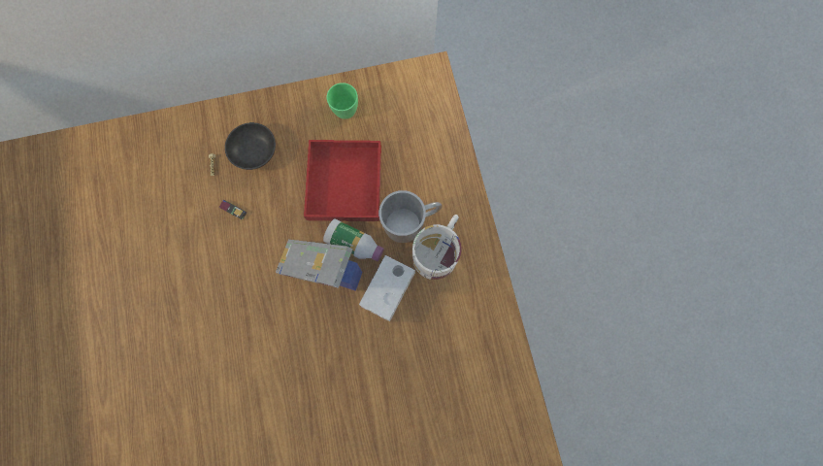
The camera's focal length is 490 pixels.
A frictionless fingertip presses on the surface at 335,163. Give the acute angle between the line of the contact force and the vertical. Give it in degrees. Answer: 0°
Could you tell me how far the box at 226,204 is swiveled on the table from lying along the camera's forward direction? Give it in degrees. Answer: 62°
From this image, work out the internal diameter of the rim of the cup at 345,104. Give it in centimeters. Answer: 6.1 cm
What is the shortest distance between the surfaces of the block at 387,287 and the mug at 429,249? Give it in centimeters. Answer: 0.7 cm
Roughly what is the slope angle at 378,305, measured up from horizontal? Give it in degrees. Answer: 1°
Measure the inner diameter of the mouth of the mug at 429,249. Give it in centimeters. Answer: 8.5 cm
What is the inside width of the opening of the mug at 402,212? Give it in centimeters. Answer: 8.2 cm
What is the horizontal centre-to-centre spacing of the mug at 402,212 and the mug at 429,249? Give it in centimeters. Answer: 9.6 cm
